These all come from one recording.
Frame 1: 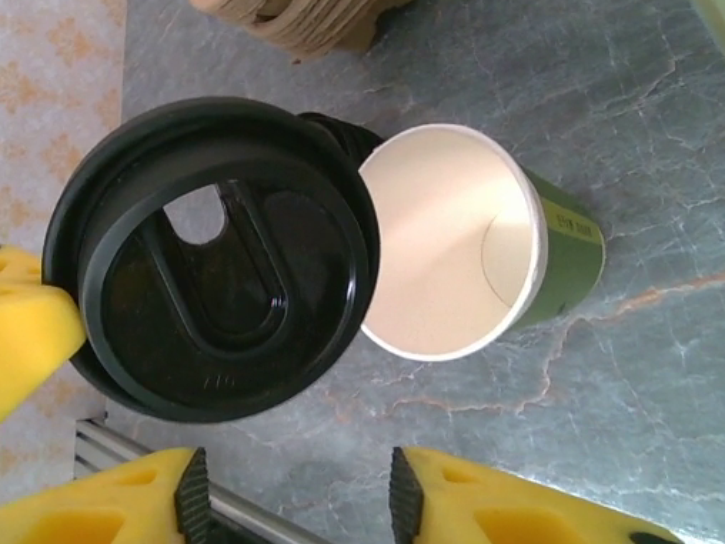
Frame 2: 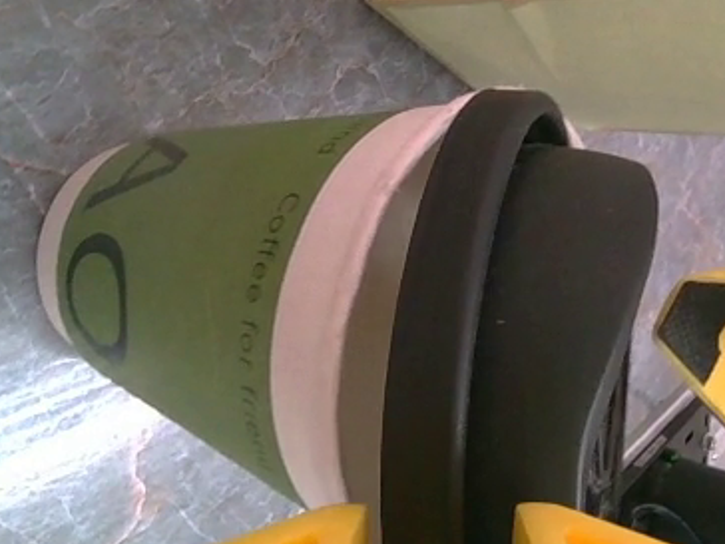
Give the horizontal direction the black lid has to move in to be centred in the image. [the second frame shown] left
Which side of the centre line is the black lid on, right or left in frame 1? left
